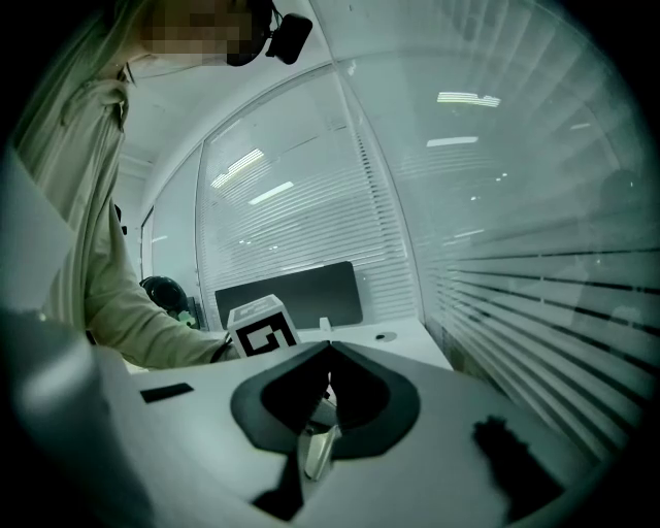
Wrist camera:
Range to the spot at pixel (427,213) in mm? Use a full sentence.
The range from the camera to the spot at pixel (427,213) is 446 millimeters.

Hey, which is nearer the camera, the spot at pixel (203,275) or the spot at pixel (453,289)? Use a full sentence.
Of the spot at pixel (203,275) and the spot at pixel (453,289), the camera is closer to the spot at pixel (453,289).

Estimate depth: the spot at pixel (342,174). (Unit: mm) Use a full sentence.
The estimated depth of the spot at pixel (342,174) from the camera is 614 millimeters.

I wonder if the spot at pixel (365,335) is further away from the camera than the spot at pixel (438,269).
Yes

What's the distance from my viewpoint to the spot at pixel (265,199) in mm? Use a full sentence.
The z-distance from the camera to the spot at pixel (265,199) is 714 millimeters.

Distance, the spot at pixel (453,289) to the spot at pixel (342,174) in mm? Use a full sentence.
The vector from the spot at pixel (453,289) to the spot at pixel (342,174) has a length of 586 millimeters.

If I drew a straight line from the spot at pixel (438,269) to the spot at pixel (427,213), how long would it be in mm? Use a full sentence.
Between the spot at pixel (438,269) and the spot at pixel (427,213), the distance is 182 millimeters.

